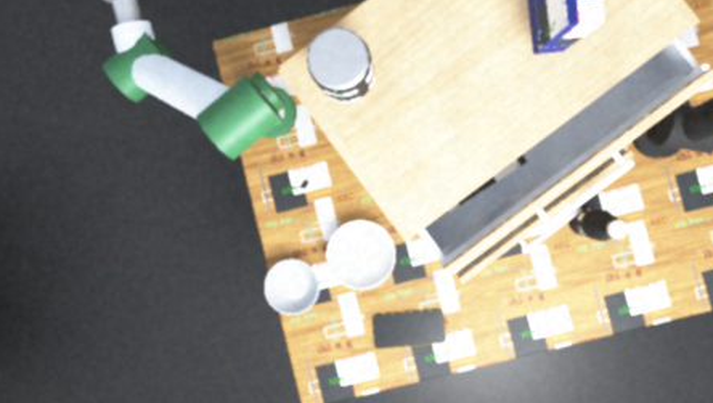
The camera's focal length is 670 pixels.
**Question:** I'd like the distance from the camera to the point at (421, 328). [inches] Leave out the unit.
**Answer:** 56.7

**Question:** What's the additional depth of the bottle at (596, 225) compared with the box at (566, 0) in inches? Leave out the unit.
**Answer:** 23.9

**Question:** What's the depth of the point at (455, 55) in this frame in inches? Leave out the unit.
**Answer:** 32.3

**Question:** Kindly provide the distance between the bottle at (596, 225) and the bowl at (360, 254). [inches] Leave out the unit.
**Answer:** 19.1

**Question:** Which one is closer to the lens, the point at (344, 284) or the point at (511, 151), in this image?
**Answer:** point at (511, 151)

**Question:** How far does the bowl at (360, 254) lie from the point of view of this shot in inches? Leave out the unit.
**Answer:** 57.0

**Question:** Could you work out the distance between the box at (566, 0) and the point at (325, 158) in inches? Leave out the unit.
**Answer:** 33.5

